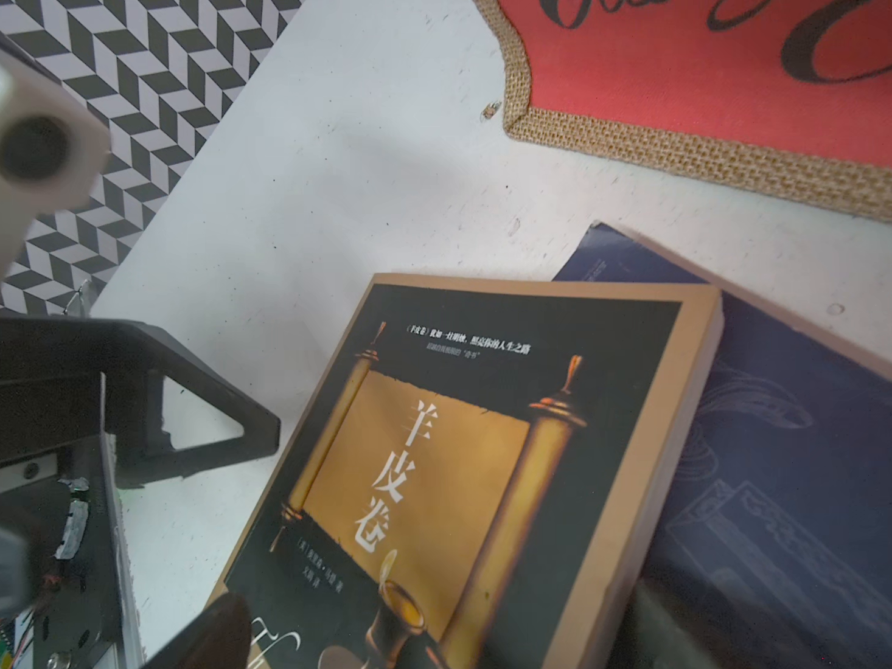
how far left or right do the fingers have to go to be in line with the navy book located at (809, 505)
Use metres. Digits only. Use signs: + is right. 0.084
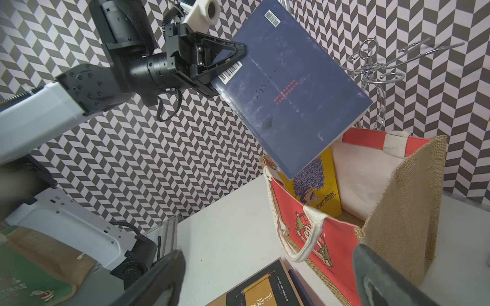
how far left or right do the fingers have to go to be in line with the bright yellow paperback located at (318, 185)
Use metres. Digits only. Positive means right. 0.147
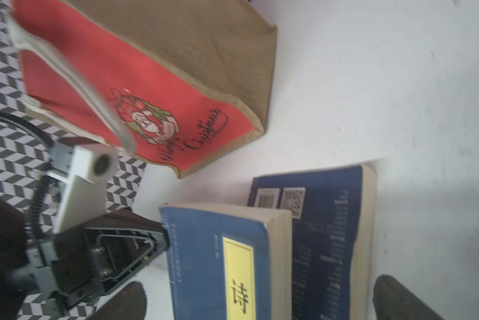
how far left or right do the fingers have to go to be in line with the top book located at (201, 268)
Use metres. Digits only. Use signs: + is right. -0.025
